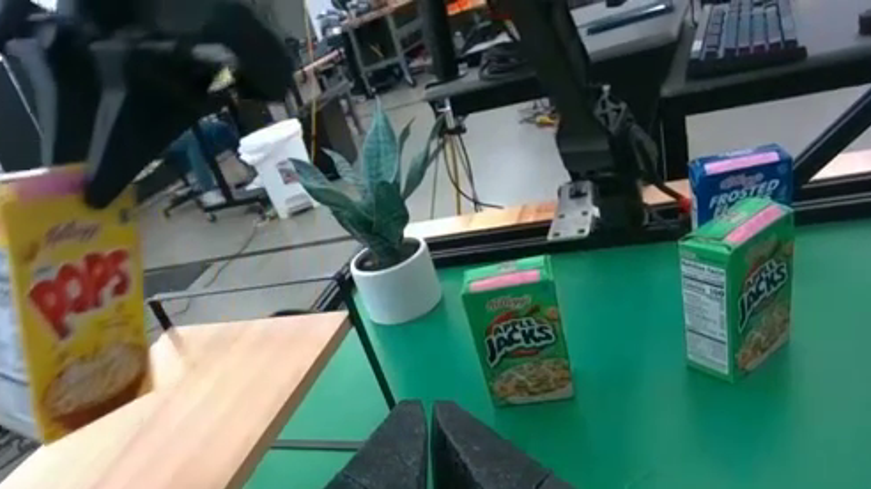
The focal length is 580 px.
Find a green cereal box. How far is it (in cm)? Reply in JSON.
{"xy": [737, 250], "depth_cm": 39.7}
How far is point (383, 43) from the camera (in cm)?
560.8
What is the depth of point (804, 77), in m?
0.88
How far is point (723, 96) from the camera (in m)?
0.94
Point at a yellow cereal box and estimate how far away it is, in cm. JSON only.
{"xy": [48, 254], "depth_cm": 26.5}
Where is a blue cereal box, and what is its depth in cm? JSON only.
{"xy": [746, 174], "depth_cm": 49.6}
